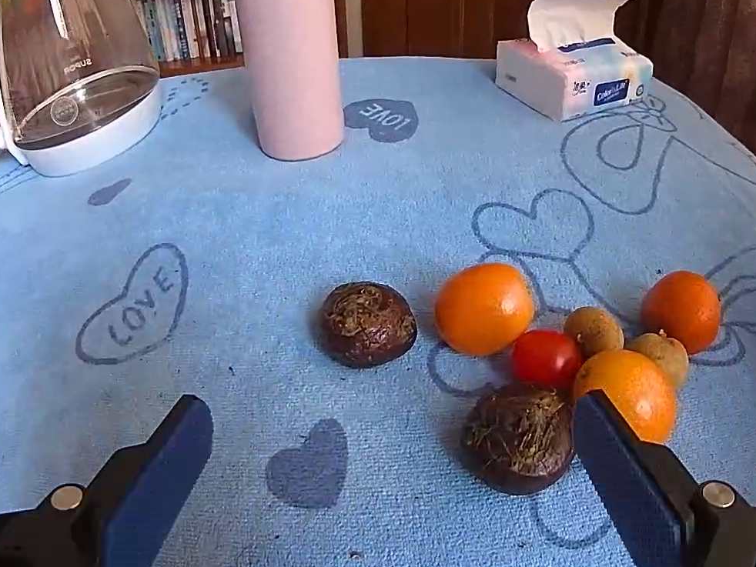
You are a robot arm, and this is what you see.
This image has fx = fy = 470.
the red tomato at column 548, row 359-the tissue box at column 599, row 75 closer to camera: red tomato
grip width for the orange at column 483, row 307 (cm): 3.9
